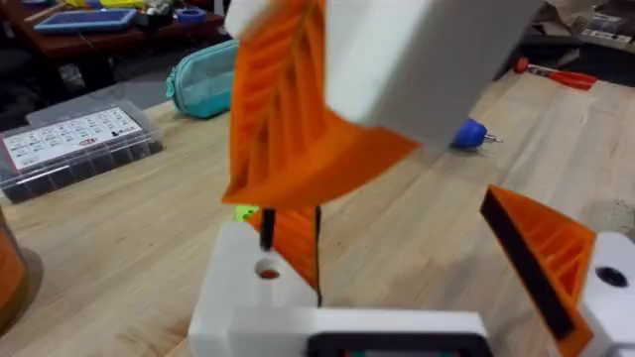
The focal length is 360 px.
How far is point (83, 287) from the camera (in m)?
0.340
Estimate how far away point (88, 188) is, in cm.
45.6
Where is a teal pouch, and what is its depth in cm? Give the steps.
Location: (203, 79)
Endpoints: (195, 117), (203, 49)
Size in pixels = √((203 - 195)² + (117 - 49)²) = 68 px
True size ≈ 11.1 cm
Depth = focal length · true size / size in pixels = 360 · 11.1 / 68 = 58.8 cm
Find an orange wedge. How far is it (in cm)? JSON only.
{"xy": [541, 252], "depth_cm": 12.8}
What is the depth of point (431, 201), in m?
0.449
